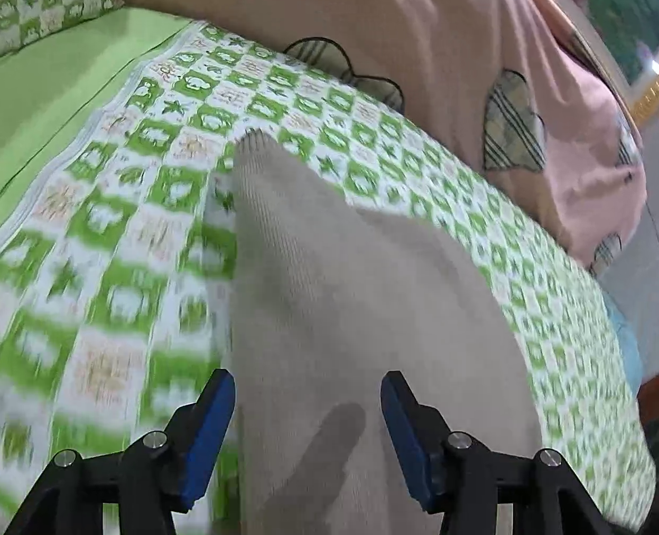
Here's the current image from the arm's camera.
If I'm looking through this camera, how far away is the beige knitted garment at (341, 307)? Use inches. 6.5 in
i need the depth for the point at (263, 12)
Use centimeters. 37.8 cm
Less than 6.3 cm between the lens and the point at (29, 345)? no
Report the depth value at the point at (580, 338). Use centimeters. 49.3 cm
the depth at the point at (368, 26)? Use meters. 0.380 m
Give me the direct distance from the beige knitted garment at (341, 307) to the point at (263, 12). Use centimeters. 47.3 cm
